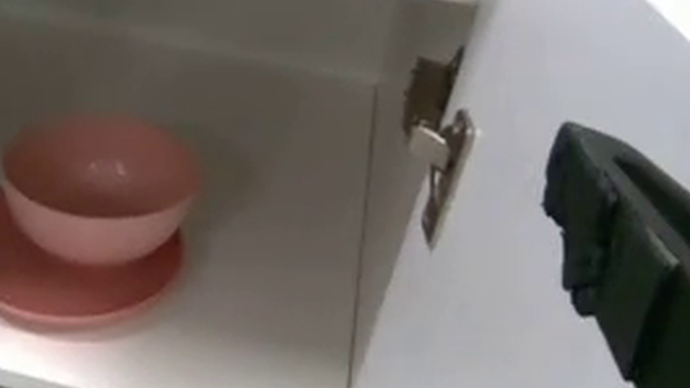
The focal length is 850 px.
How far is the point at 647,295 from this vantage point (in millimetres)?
105

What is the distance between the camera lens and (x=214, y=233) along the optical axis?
2.056ft

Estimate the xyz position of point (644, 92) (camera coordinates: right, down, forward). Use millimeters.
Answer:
(65, -23, 207)

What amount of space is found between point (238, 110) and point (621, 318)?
665 millimetres

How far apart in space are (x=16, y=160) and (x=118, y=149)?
0.084 meters

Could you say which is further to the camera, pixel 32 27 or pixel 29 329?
pixel 32 27

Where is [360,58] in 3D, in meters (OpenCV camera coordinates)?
(0.010, -0.131, 0.841)

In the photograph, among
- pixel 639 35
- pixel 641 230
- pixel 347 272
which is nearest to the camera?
pixel 641 230

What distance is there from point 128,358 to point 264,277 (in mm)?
119

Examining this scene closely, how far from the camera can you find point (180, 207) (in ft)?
1.794

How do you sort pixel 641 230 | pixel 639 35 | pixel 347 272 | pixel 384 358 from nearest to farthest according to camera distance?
pixel 641 230, pixel 639 35, pixel 384 358, pixel 347 272

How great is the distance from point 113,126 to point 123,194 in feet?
0.174

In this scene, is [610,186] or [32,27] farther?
[32,27]

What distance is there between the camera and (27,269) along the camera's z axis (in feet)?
1.756

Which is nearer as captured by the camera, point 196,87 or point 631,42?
point 631,42

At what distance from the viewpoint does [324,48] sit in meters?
0.834

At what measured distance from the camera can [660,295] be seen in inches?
4.08

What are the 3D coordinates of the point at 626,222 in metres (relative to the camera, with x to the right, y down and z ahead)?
(0.033, 0.003, 0.112)

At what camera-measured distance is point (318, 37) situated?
82.8cm

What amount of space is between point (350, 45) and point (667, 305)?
2.443 ft

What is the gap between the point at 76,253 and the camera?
21.24 inches

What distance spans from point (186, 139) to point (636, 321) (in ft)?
2.063

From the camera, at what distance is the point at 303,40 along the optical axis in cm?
82.8
